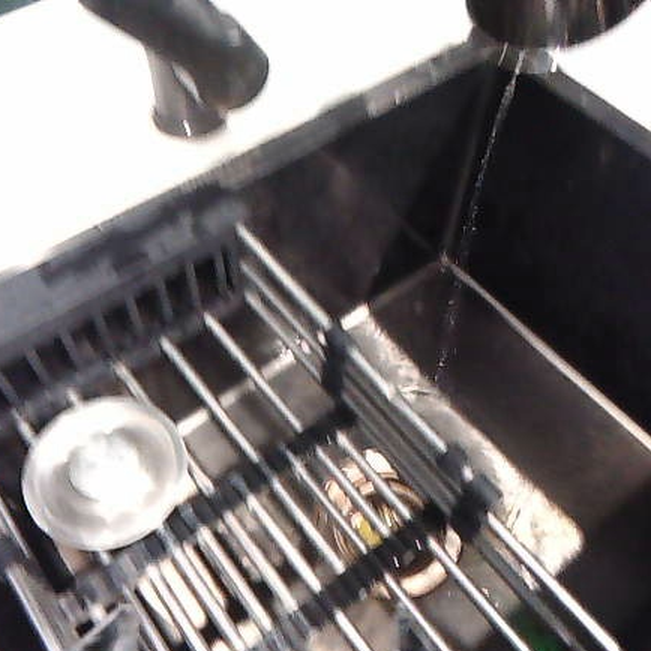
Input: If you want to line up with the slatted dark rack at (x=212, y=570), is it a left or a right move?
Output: left
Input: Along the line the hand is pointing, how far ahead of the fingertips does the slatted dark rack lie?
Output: 201 millimeters
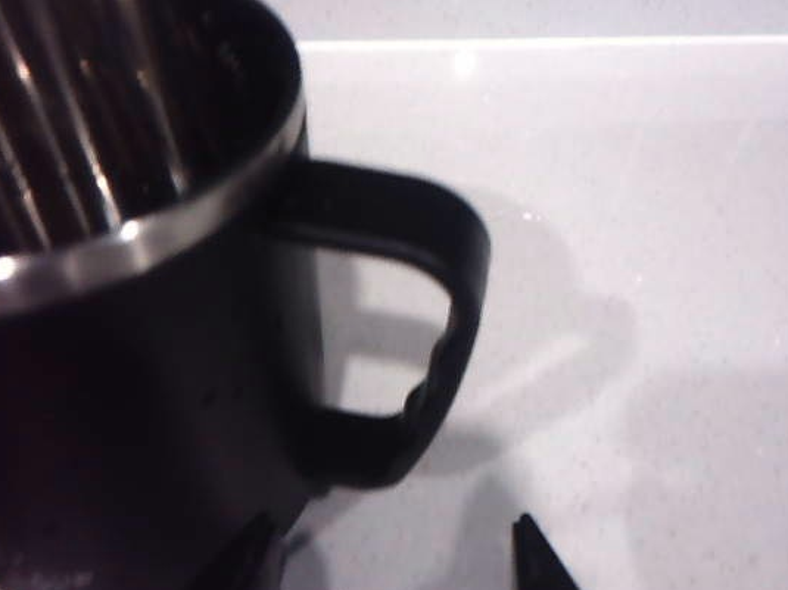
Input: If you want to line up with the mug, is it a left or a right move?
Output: left
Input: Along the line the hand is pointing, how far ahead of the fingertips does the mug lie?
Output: 82 millimeters
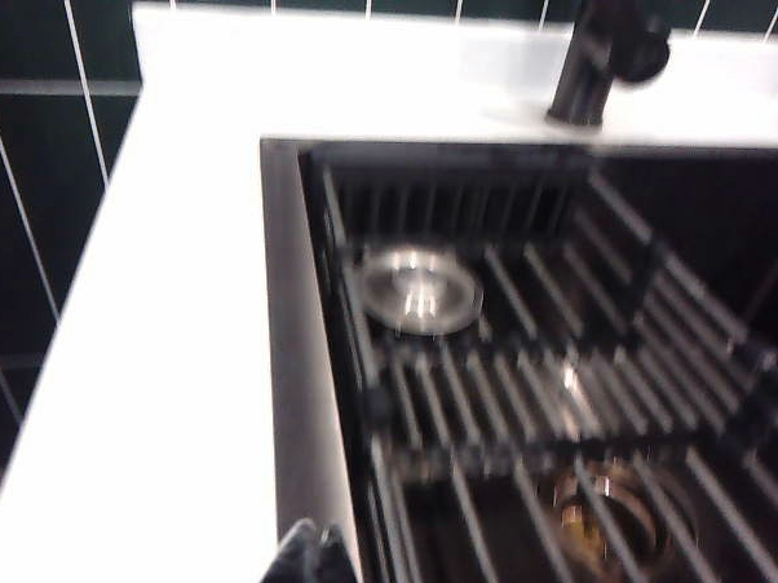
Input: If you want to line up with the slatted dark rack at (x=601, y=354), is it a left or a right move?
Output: right
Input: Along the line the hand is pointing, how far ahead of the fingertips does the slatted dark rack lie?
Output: 246 millimeters
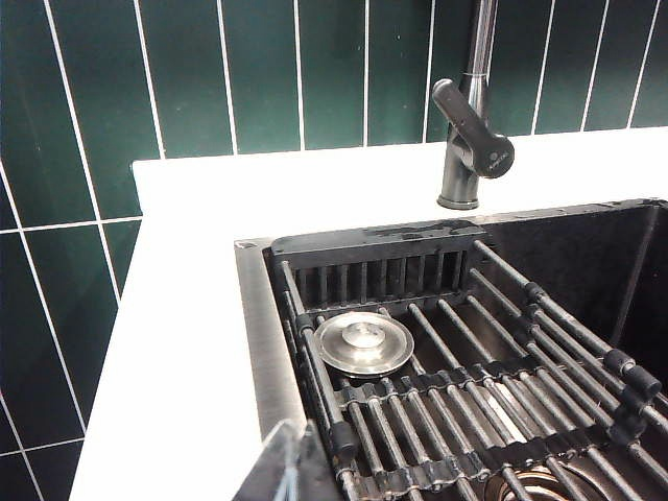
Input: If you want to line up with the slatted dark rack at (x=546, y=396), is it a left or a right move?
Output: right
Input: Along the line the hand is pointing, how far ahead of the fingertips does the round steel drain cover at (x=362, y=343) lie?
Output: 244 millimeters
